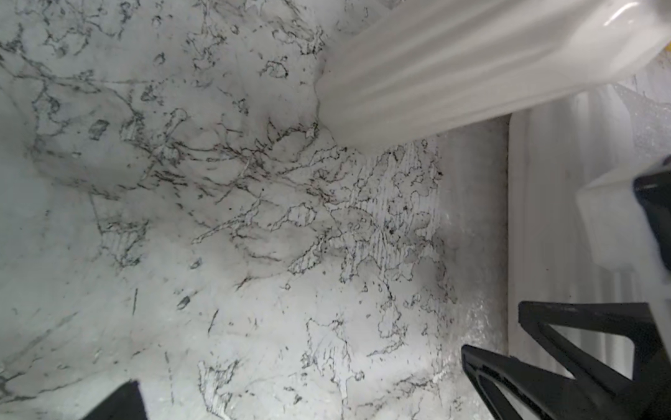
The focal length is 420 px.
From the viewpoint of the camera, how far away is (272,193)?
216 mm

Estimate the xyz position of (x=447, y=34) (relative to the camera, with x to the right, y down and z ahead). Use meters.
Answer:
(0.040, -0.059, 0.144)

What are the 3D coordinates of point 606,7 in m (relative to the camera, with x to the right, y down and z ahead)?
(0.074, -0.052, 0.109)

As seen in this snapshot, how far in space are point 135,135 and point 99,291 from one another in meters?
0.06

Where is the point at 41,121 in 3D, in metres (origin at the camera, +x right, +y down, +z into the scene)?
(-0.117, -0.034, 0.165)

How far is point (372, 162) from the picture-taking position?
249 mm

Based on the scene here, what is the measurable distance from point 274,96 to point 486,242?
18.0cm

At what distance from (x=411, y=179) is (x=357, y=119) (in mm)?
74

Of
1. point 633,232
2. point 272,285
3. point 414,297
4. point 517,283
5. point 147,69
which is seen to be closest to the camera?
point 633,232

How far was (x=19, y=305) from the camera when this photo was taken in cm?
16.4

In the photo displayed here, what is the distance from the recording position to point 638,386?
0.14 metres

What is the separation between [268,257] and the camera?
8.45 inches

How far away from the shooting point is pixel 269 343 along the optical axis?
21.6cm

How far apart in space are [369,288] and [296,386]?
0.06 metres

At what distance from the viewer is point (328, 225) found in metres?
0.23

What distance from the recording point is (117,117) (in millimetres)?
179

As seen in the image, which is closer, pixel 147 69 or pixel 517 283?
pixel 147 69

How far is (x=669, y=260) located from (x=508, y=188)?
0.20 metres

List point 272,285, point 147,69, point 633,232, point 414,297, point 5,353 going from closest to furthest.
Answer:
1. point 633,232
2. point 5,353
3. point 147,69
4. point 272,285
5. point 414,297

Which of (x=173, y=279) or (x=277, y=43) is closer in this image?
(x=173, y=279)

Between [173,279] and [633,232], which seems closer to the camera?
[633,232]

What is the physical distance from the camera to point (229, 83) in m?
0.20

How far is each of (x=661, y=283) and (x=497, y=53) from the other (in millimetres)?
82
